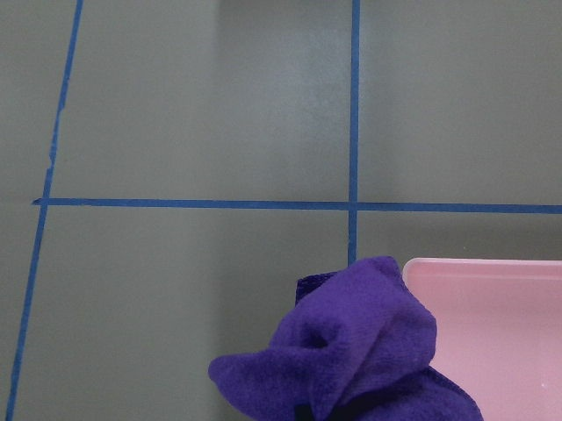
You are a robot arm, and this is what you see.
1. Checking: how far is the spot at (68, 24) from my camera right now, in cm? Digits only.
59
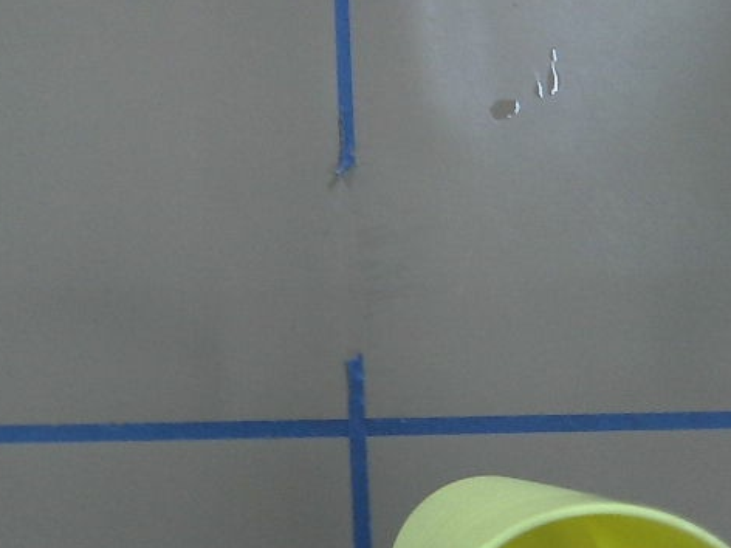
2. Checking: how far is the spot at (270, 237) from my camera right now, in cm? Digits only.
44
